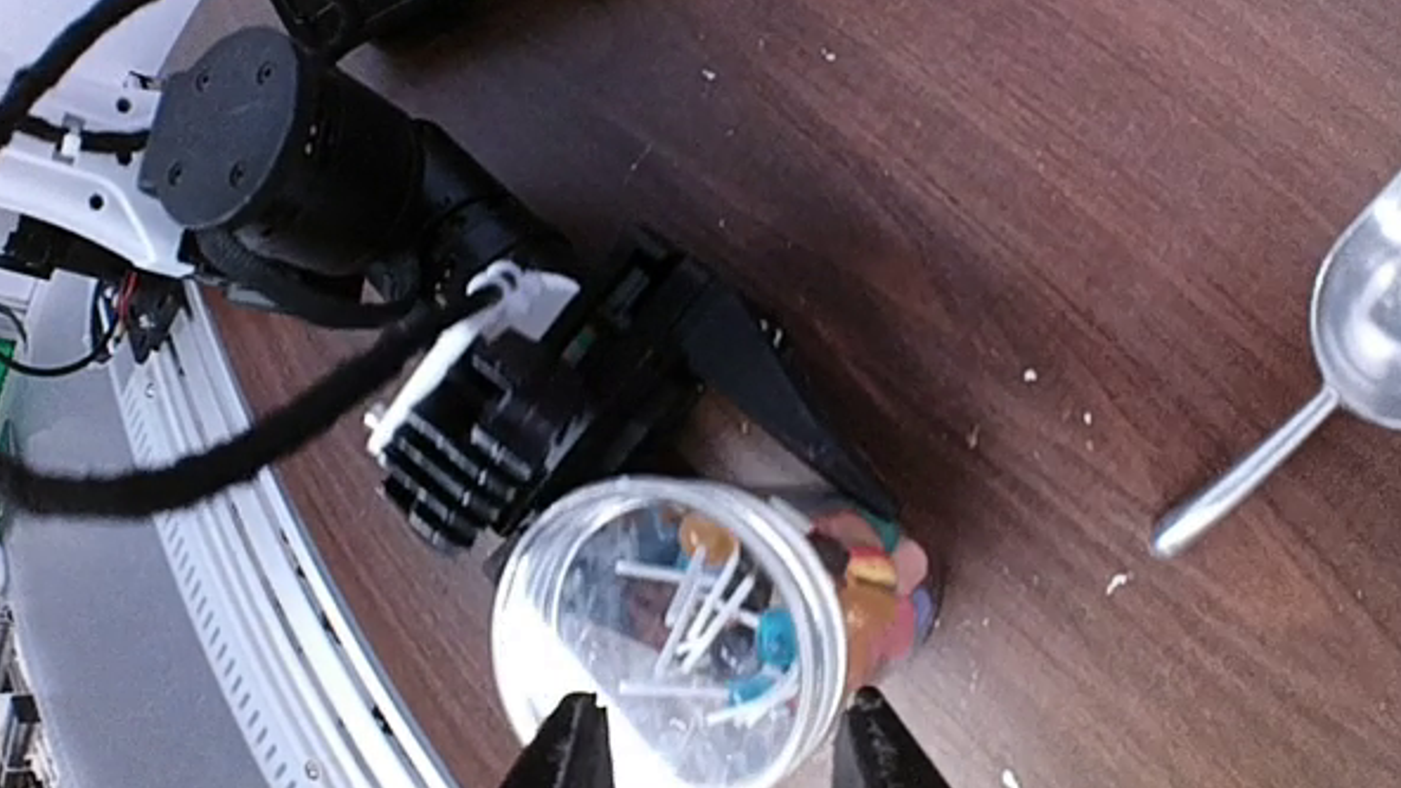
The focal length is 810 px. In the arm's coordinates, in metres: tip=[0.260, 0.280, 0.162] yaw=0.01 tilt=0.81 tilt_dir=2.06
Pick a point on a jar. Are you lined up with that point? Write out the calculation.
Jar: at (704, 606)
Spot straight below the gripper: (808, 678)
Error right in the image ≈ -0.020 m
Error up in the image ≈ 0.011 m
Image right, in the arm's axes = (cos(yaw), sin(yaw)) = (cos(0.01), sin(0.01)) = (1.000, 0.010)
Image up, in the arm's axes = (-sin(yaw), cos(yaw)) = (-0.010, 1.000)
Move = error right · image right + error up · image up = -0.020 · (1.000, 0.010) + 0.011 · (-0.010, 1.000) = (-0.020, 0.011) m
Goal = tip + move = (0.260, 0.280) + (-0.020, 0.011) = (0.240, 0.291) m
Length of the move = √((-0.020)² + 0.011²) = 0.023 m
Lined up (within 0.02 m)? 0.023 ≥ 0.02, so no
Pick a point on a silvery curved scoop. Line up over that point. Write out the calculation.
Silvery curved scoop: at (1383, 306)
Spot straight below the gripper: (808, 678)
Error right in the image ≈ 0.140 m
Error up in the image ≈ 0.067 m
Image right, in the arm's axes = (cos(yaw), sin(yaw)) = (cos(0.01), sin(0.01)) = (1.000, 0.010)
Image up, in the arm's axes = (-sin(yaw), cos(yaw)) = (-0.010, 1.000)
Move = error right · image right + error up · image up = 0.140 · (1.000, 0.010) + 0.067 · (-0.010, 1.000) = (0.139, 0.068) m
Goal = tip + move = (0.260, 0.280) + (0.139, 0.068) = (0.399, 0.348) m
Length of the move = √(0.139² + 0.068²) = 0.155 m
Lined up before the move (within 0.02 m)? 0.155 ≥ 0.02, so no
